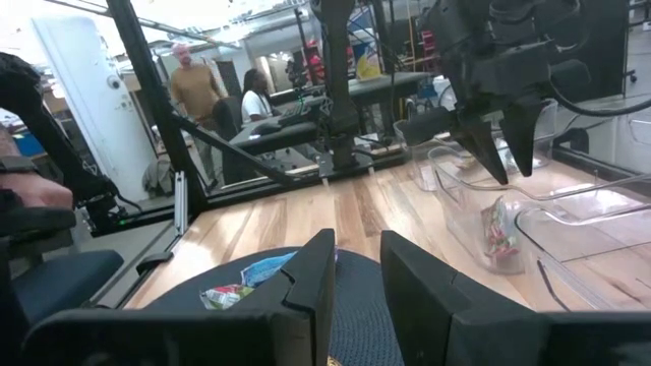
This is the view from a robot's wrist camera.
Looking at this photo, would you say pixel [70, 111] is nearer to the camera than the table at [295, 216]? Nope
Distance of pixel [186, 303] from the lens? 43.9cm
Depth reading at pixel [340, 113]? 69.8cm
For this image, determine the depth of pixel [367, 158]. 76.8cm
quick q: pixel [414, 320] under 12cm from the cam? Yep
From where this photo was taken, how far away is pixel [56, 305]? 115.6cm
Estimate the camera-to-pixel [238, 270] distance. 48.6cm
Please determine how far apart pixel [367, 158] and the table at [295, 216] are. 23.8cm
